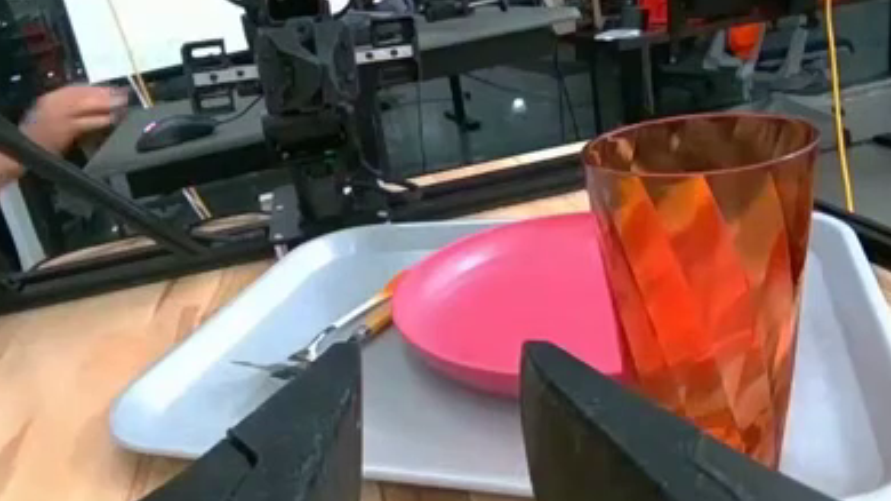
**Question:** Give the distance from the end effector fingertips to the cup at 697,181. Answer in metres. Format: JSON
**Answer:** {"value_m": 0.202}

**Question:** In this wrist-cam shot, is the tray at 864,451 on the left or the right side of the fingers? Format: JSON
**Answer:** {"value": "right"}

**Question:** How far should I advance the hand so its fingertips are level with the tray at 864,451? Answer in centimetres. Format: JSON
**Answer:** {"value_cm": 19.9}

